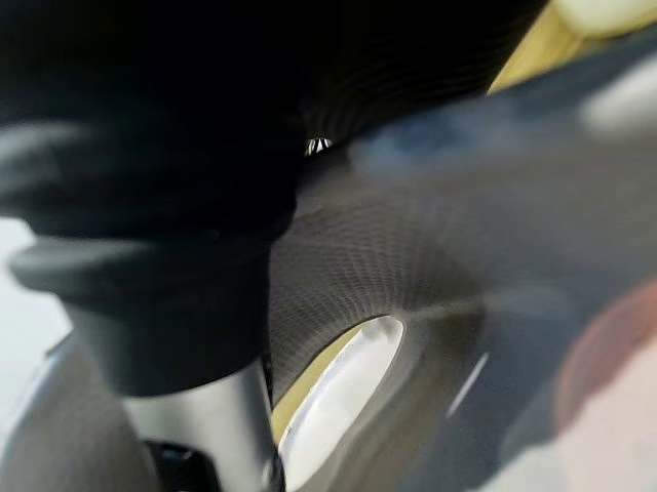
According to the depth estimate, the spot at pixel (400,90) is 61 mm from the camera.
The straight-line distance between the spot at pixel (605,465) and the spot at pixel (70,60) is 133 mm.
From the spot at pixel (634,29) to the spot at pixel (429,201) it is 124 mm.
